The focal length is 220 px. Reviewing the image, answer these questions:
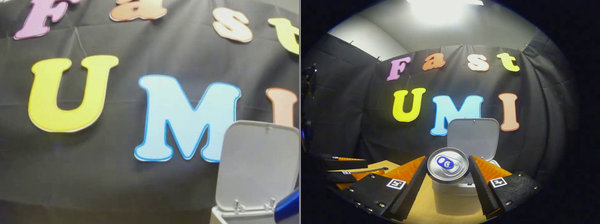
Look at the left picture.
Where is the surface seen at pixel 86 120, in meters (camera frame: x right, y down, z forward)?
(-0.222, 0.026, 0.729)

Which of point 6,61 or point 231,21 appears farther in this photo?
point 231,21

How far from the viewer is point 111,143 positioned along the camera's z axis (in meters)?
0.711

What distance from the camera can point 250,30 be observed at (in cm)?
95.6

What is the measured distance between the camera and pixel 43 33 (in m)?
0.854

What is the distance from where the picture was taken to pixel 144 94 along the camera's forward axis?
77.3 centimetres

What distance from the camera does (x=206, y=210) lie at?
2.127 ft

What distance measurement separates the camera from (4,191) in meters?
0.638

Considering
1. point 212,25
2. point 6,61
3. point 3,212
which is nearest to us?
point 3,212

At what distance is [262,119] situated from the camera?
0.823 m

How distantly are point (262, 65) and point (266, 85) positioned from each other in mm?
115

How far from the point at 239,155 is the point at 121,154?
0.408m

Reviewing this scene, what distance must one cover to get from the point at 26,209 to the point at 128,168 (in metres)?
0.447

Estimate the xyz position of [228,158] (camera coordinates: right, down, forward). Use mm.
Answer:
(170, 109, 421)

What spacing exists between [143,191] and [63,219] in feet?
1.066

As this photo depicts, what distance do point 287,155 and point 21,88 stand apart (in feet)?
3.092

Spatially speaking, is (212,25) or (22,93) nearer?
(22,93)

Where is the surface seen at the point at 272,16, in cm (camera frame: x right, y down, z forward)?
(68.5, -70.6, 100.4)

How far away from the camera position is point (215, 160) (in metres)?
0.718

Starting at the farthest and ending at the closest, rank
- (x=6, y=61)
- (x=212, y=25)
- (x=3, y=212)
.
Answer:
(x=212, y=25) > (x=6, y=61) > (x=3, y=212)

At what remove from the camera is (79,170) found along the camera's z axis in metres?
0.677

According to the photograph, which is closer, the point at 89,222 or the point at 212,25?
the point at 89,222

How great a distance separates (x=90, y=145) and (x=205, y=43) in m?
0.685
